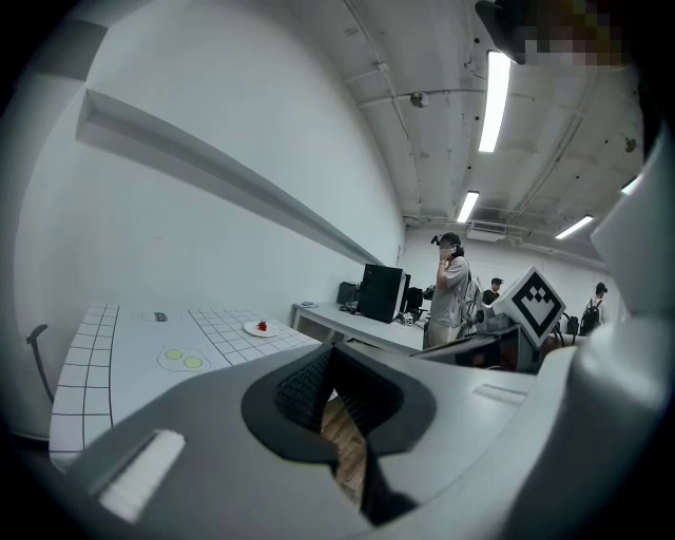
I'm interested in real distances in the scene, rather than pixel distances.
Measured point to point, point [384, 149] and point [377, 227] are 1.25m apart.
Of point [445, 328] and point [285, 156], the more distant from the viewpoint is point [445, 328].
Measured from the camera, the closer of point [310, 223] and point [377, 227] is point [310, 223].
distance from point [445, 328] to point [285, 156] is roughly 1.74m
Of point [384, 149] and point [359, 179], the one nearer the lens is point [359, 179].
The vector from point [359, 179] to point [310, 223] has a length of 0.81m.
The estimated depth of point [369, 187] from the camera is 1.87m.
